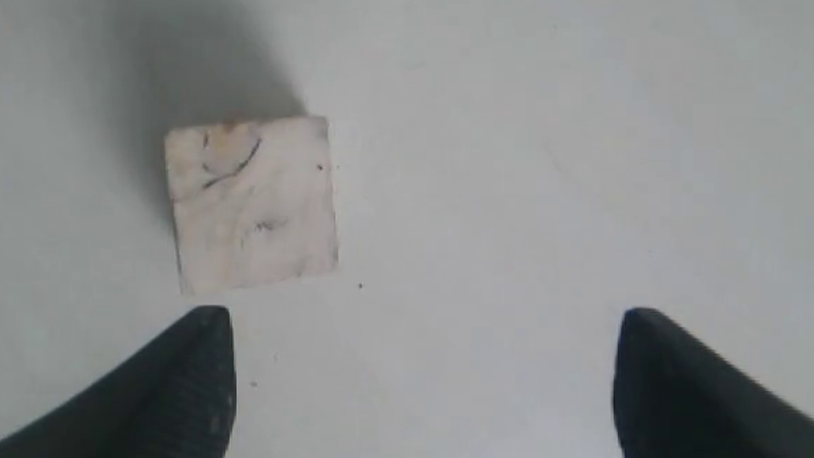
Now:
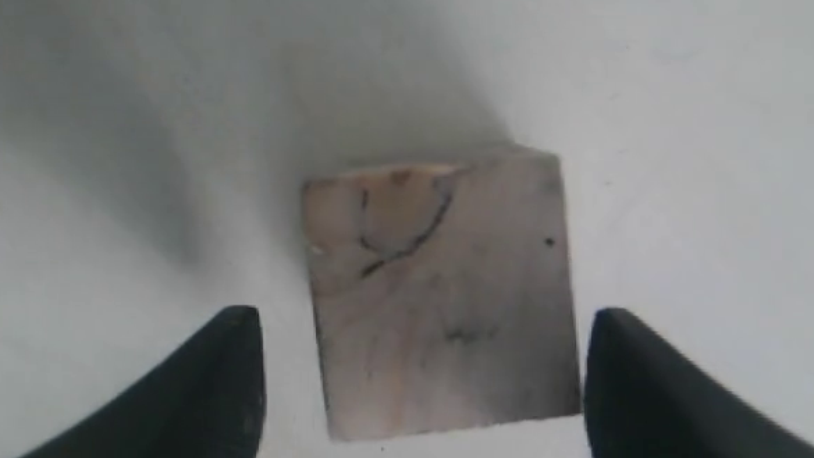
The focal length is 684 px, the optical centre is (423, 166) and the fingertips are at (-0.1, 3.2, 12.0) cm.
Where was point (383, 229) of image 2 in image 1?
[217, 159]
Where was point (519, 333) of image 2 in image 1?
[301, 223]
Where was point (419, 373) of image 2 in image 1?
[239, 249]
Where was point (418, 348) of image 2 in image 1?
[239, 233]
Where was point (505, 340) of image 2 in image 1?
[293, 227]
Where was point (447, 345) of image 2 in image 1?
[257, 231]
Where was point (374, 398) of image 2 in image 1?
[211, 265]
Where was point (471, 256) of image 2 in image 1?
[273, 176]
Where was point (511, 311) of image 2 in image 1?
[297, 209]
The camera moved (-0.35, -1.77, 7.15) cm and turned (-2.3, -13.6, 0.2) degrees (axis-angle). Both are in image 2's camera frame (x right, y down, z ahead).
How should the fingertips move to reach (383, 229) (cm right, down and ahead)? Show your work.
Same point in image 1: (217, 159)
Lens distortion: small
Without the rotation = (217, 159) rotated by (2.3, 13.6, -0.2) degrees = (385, 133)
Disparity in y = 133 - 229 = -96 px
Pixels from centre = 133 - 166 = -33 px
Depth = (focal length × move down - pixels from centre × move ahead) / disparity = (684 × (-1.77) - (-33) × 7.15) / (-96) = (-1210.68 - (-235.95)) / (-96) = -974.73 / (-96) = 10.2 cm
Right of the camera = (x - centre x) × depth / focal length = (383 - 423) × 10.2 / 684 = -0.6 cm
Down from the camera = (y - centre y) × depth / focal length = (229 - 166) × 10.2 / 684 = 0.9 cm
Offset = (right, down, depth) - fingertips = (-0.6, 0.9, 10.2) - (-0.1, 3.2, 12.0) = (-0.5, -2.3, -1.8) cm
Is that point where the fingertips would close? no
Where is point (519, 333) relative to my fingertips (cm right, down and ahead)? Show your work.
Same point in image 1: (301, 223)
Lens distortion: small
Without the rotation = (301, 223) rotated by (2.3, 13.6, -0.2) degrees = (465, 195)
Disparity in y = 195 - 333 = -138 px
Pixels from centre = 195 - 166 = 29 px
Depth = (focal length × move down - pixels from centre × move ahead) / disparity = (684 × (-1.77) - 29 × 7.15) / (-138) = (-1210.68 - 207.35) / (-138) = -1418.03 / (-138) = 10.3 cm
Right of the camera = (x - centre x) × depth / focal length = (519 - 423) × 10.3 / 684 = 1.4 cm
Down from the camera = (y - centre y) × depth / focal length = (333 - 166) × 10.3 / 684 = 2.5 cm
Offset = (right, down, depth) - fingertips = (1.4, 2.5, 10.3) - (-0.1, 3.2, 12.0) = (1.5, -0.7, -1.7) cm
Is that point where the fingertips would close? maybe
